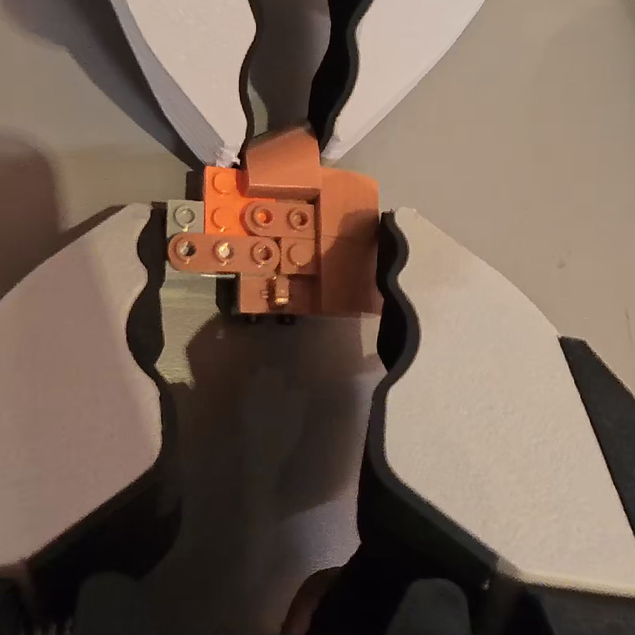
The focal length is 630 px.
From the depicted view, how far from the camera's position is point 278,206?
0.14 meters

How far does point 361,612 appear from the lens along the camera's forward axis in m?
0.15

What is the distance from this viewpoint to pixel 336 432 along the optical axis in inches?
6.18

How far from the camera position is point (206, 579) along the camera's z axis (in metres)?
0.14

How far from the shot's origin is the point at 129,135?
0.14m

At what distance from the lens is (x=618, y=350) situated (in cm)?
19.2

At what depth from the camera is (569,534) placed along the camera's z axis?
7.2 cm

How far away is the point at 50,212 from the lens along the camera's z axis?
0.443 ft

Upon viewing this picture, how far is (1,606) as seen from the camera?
0.06m

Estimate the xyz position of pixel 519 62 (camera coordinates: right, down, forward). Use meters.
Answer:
(0.060, -0.079, 0.188)
